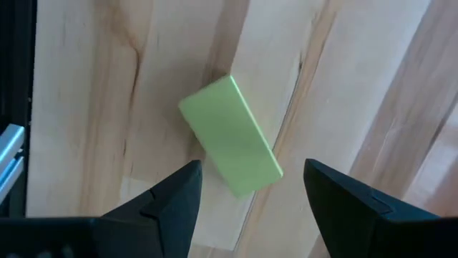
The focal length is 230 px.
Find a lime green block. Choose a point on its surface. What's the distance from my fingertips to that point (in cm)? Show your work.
Where the fingertips would meet: pixel (256, 169), depth ≈ 10.9 cm
Lime green block: pixel (215, 110), depth ≈ 11.2 cm
Ahead = object depth - fingertip depth = 11.2 - 10.9 = 0.3 cm
Right of the fingertips ≈ -1.9 cm
Down from the fingertips ≈ -2.7 cm
Straight-line distance = √(ahead² + right² + down²) = √(0.3² + (-1.9)² + (-2.7)²) = 3.3 cm
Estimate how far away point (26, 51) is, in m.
0.112
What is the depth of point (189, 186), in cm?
8.4
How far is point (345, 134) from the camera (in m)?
0.136
